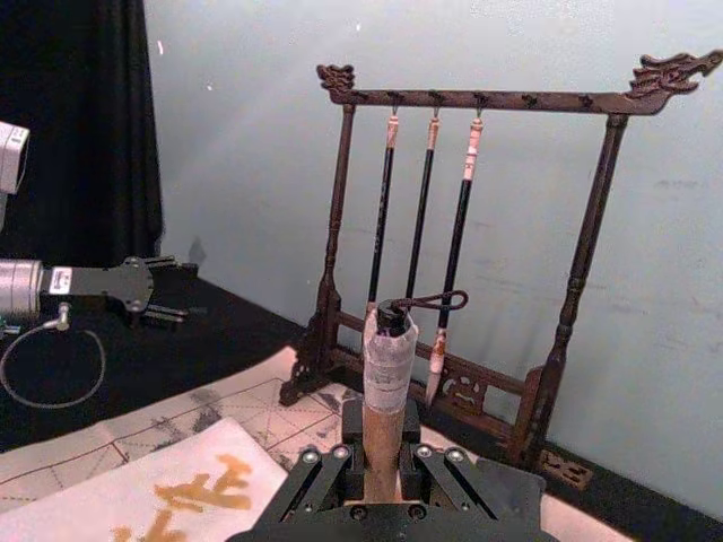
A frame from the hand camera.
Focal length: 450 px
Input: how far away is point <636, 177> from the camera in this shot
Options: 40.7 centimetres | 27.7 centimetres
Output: 40.7 centimetres
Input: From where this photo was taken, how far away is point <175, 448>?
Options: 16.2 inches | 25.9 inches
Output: 16.2 inches
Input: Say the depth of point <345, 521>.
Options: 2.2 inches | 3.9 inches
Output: 3.9 inches
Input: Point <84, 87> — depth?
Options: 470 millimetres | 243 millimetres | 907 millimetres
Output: 907 millimetres
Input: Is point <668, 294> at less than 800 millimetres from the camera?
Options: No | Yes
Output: Yes
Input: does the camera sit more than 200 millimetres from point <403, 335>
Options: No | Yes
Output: No
